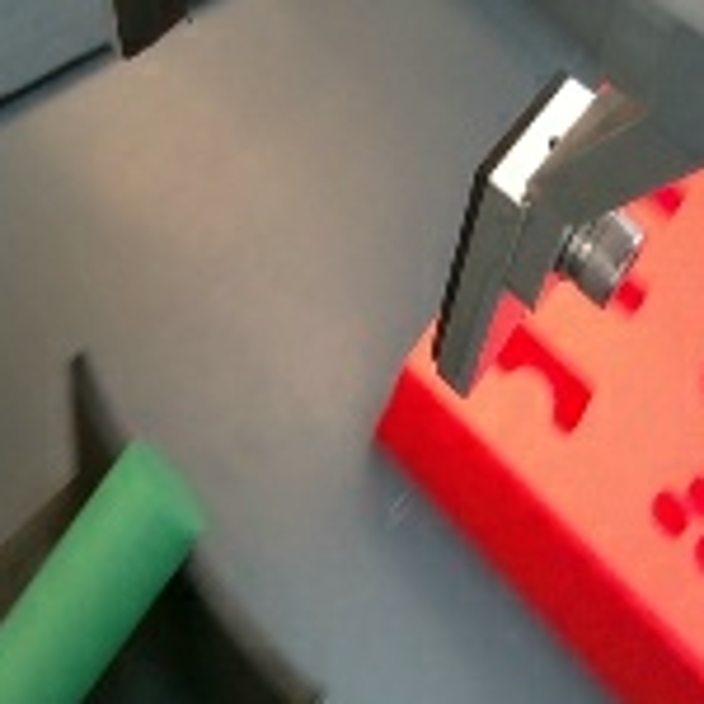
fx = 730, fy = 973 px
What's farther from the viewpoint: the spot at pixel (100, 635) or the spot at pixel (645, 321)?
spot at pixel (645, 321)
What's farther from the viewpoint: the spot at pixel (668, 654) or the spot at pixel (354, 119)?
spot at pixel (354, 119)
What's farther from the viewpoint: the spot at pixel (157, 659) or the spot at pixel (44, 218)?
spot at pixel (44, 218)
What's the distance from my viewpoint to the spot at pixel (321, 659)? (in millimeters)
305
In three-dimensional space, how far apart are the spot at pixel (100, 635) and the spot at pixel (354, 119)? (in millimeters)
300
how far is it the spot at pixel (645, 321) to the spot at pixel (44, 218)
(in millimeters)
299
dist the spot at pixel (157, 659) to the spot at pixel (668, 654)? (in millimeters)
198
